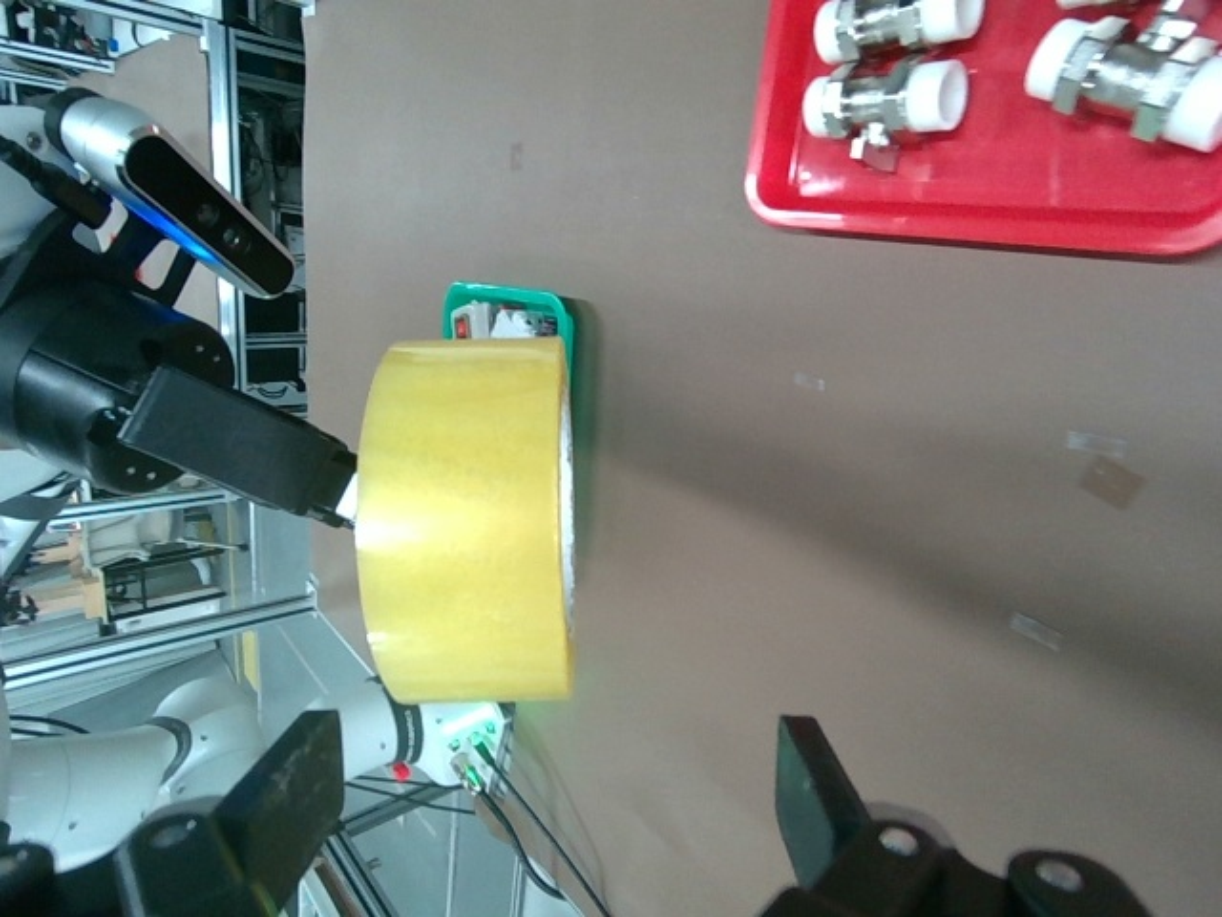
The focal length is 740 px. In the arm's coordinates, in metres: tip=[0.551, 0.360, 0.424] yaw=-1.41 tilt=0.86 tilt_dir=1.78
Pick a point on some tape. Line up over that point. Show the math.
Tape: pixel (464, 516)
Spot straight below the gripper: (1128, 481)
Gap right in the image ≈ -0.120 m
Gap up in the image ≈ 0.022 m, after correcting for the viewing angle (in raw pixels, the point is below the landing spot)
Image right, in the arm's axes = (cos(yaw), sin(yaw)) = (cos(-1.41), sin(-1.41)) = (0.160, -0.987)
Image up, in the arm's axes = (-sin(yaw), cos(yaw)) = (0.987, 0.160)
Move = gap right × image right + gap up × image up = -0.120 × (0.160, -0.987) + 0.022 × (0.987, 0.160) = (0.003, 0.122) m
Target = tip + move = (0.551, 0.360) + (0.003, 0.122) = (0.554, 0.482) m
Length of the move = √(0.003² + 0.122²) = 0.122 m
Lined up before the move (within 0.02 m)? 0.122 ≥ 0.02, so no
